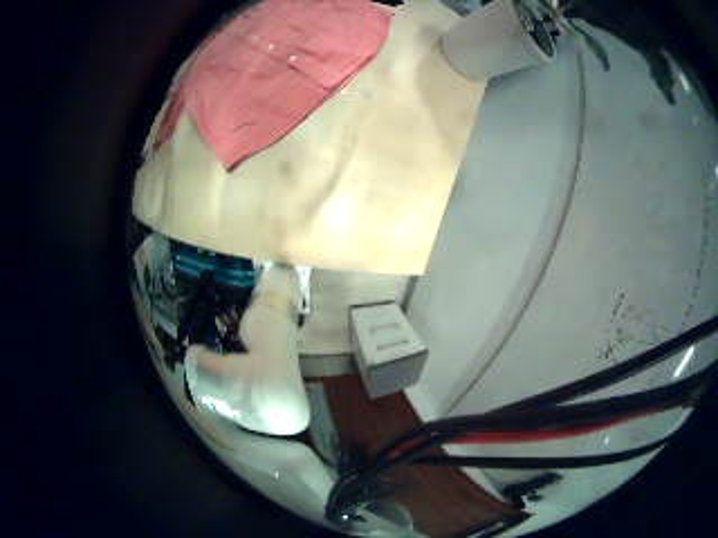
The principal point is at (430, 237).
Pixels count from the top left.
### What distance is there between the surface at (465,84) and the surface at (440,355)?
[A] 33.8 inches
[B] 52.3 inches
[B] 52.3 inches

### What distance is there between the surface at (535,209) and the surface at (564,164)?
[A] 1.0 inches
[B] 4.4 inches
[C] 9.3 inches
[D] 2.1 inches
[C] 9.3 inches

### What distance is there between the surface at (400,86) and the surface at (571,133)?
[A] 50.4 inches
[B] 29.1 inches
[B] 29.1 inches

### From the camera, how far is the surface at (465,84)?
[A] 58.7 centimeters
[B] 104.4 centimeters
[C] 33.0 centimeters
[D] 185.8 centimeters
[C] 33.0 centimeters

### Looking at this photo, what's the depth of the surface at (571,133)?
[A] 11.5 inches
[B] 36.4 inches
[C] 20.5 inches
[C] 20.5 inches

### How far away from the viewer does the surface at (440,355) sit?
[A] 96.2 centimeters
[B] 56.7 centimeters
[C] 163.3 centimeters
[A] 96.2 centimeters

